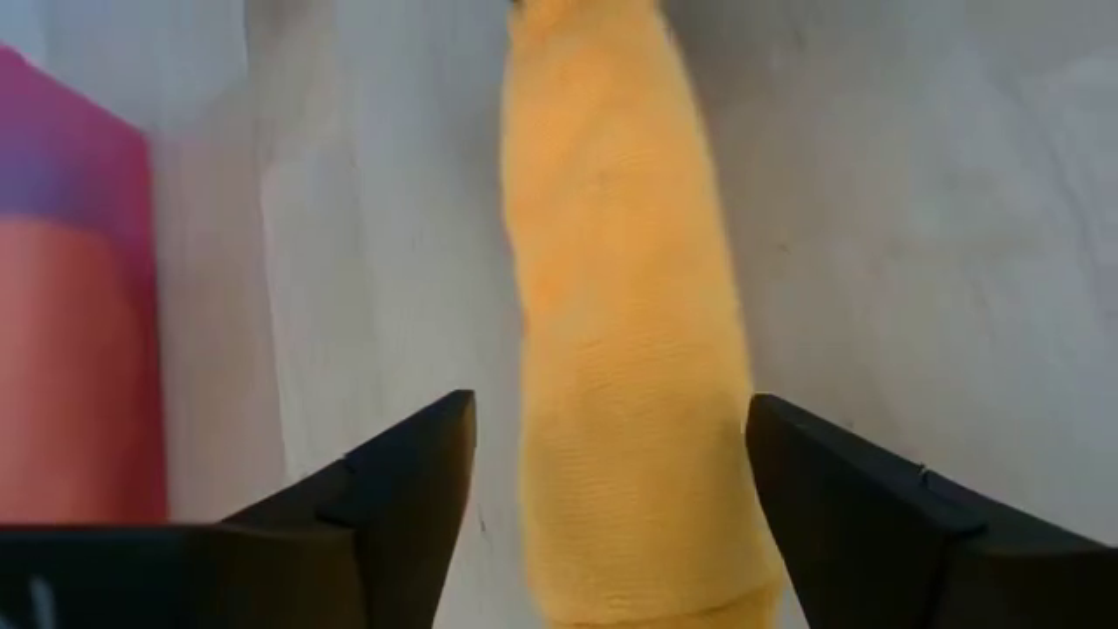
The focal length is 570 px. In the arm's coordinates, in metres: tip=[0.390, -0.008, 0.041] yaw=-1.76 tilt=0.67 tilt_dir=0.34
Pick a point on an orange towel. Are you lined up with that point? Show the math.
Orange towel: pixel (650, 552)
Going straight down, the gripper lands at: (629, 419)
Gap right in the image ~ 0.004 m
Gap up in the image ~ -0.026 m
Image right, in the arm's axes = (cos(yaw), sin(yaw)) = (cos(-1.76), sin(-1.76)) = (-0.188, -0.982)
Image up, in the arm's axes = (-sin(yaw), cos(yaw)) = (0.982, -0.188)
Move = gap right * image right + gap up * image up = 0.004 * (-0.188, -0.982) + (-0.026) * (0.982, -0.188) = (-0.026, 0.001) m
New position = tip + move = (0.390, -0.008) + (-0.026, 0.001) = (0.364, -0.007) m
Length of the move = sqrt((-0.026)**2 + 0.001**2) = 0.026 m
Lined up (within 0.02 m)? 0.026 >= 0.02, so no
